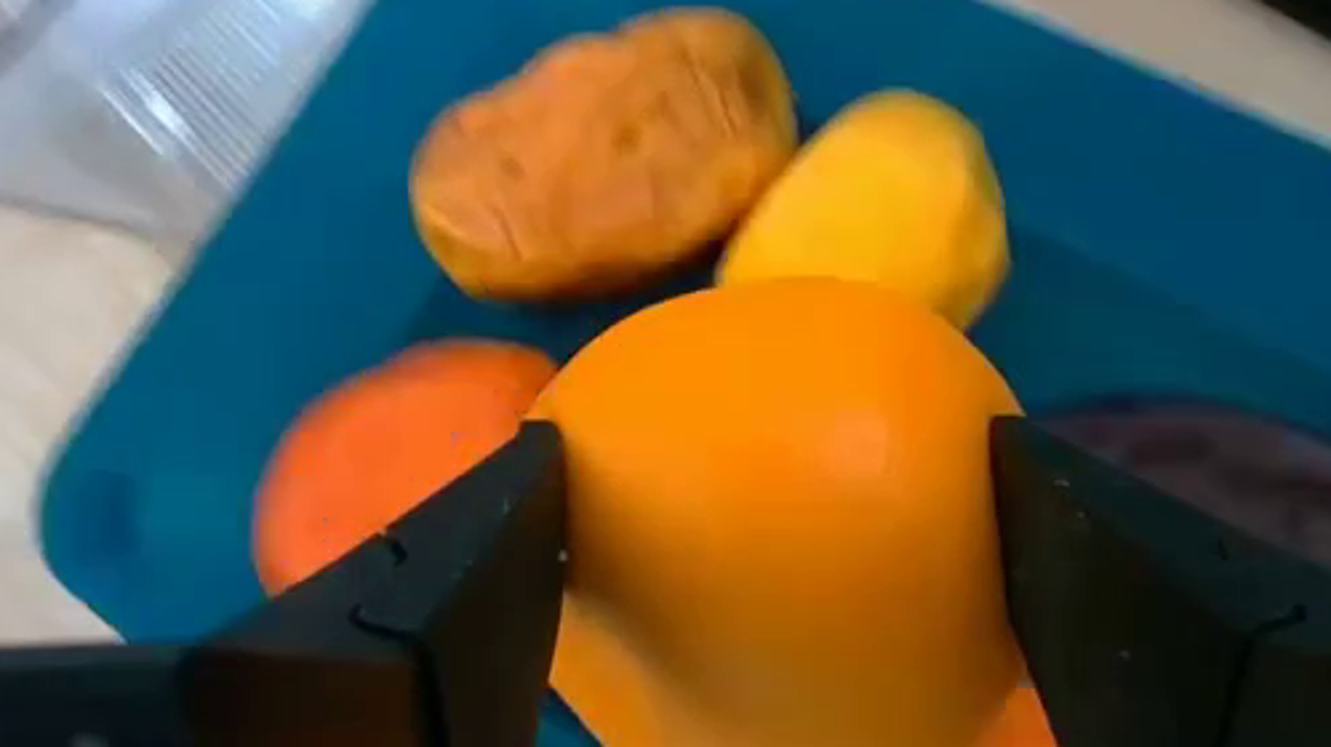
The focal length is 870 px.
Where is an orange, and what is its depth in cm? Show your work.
Pixel: (401, 430)
Edges: (254, 527), (524, 350)
Size in pixels = √((524 - 254)² + (527 - 350)²) = 323 px
True size ≈ 6.1 cm
Depth = focal length × true size / size in pixels = 870 × 6.1 / 323 = 16.4 cm
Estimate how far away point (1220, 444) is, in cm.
16.6
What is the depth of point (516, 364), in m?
0.17
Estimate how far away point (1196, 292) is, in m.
0.20
